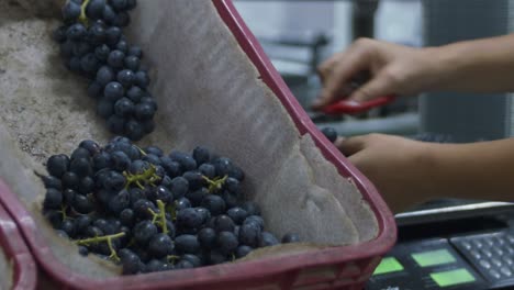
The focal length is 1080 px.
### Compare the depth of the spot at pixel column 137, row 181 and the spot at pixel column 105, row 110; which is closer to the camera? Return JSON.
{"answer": "spot at pixel column 137, row 181"}

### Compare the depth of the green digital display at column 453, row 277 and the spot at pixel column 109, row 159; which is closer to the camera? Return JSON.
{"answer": "spot at pixel column 109, row 159"}

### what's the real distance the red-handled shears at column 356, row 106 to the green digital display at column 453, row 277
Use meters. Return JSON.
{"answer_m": 0.27}

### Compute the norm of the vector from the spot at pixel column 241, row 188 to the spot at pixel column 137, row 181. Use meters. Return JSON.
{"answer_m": 0.16}

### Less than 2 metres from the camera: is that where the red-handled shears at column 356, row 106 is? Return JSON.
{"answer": true}

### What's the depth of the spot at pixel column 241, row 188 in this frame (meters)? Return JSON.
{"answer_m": 1.30}

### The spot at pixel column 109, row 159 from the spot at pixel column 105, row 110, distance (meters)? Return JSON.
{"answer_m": 0.19}

